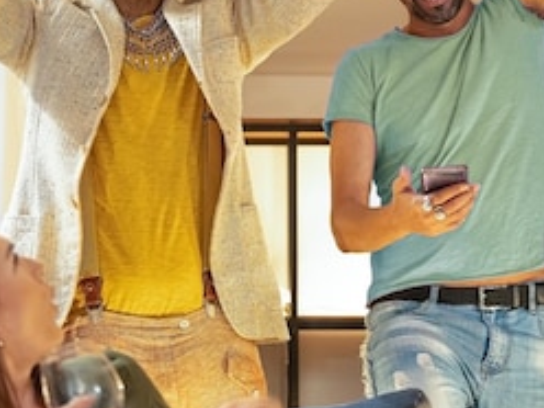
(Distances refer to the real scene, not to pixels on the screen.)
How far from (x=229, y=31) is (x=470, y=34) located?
0.47 metres

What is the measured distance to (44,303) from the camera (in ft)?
8.27

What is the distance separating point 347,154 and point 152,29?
1.47ft

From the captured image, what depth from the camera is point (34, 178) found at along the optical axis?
3.38m

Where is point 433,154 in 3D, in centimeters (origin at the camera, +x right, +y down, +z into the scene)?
(31, -9, 339)

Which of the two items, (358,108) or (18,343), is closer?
(18,343)

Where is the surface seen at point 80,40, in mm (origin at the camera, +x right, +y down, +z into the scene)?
(-363, -309, 3382)

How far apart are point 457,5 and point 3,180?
1104mm

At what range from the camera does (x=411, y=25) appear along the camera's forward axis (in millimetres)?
3528

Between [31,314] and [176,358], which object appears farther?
[176,358]

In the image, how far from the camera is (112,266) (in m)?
3.32

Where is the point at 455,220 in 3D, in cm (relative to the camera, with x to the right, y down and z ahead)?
(33, 3, 320)

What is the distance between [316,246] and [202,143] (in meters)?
1.87

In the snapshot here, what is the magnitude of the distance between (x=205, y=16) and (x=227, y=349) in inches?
24.7

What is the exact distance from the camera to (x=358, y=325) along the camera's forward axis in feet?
16.9

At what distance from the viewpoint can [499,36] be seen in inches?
133

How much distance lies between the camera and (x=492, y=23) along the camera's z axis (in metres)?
3.41

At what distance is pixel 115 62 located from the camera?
3.33 metres

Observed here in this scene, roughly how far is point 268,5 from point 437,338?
28.6 inches

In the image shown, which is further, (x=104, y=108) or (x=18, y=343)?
(x=104, y=108)

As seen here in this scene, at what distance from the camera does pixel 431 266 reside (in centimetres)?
332
